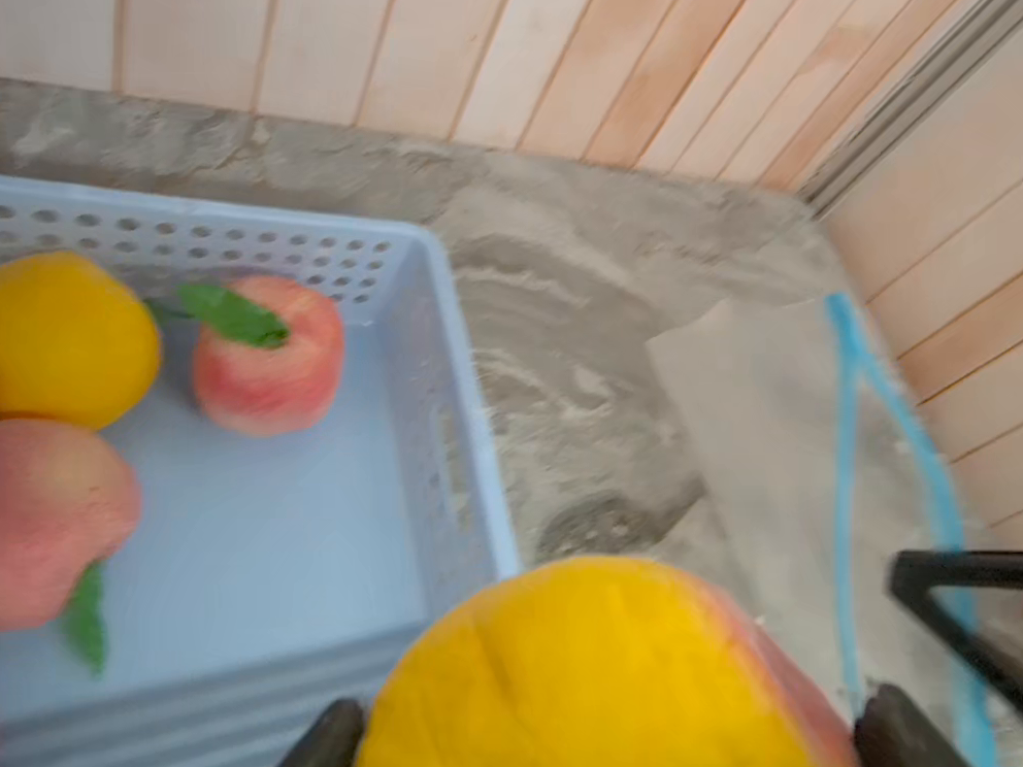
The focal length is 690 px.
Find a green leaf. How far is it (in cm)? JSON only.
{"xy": [231, 314], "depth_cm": 32.1}
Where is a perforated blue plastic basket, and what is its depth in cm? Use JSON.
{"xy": [306, 541], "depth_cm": 35.1}
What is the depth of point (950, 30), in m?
0.691
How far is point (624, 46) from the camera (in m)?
0.561
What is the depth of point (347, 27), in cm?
45.7
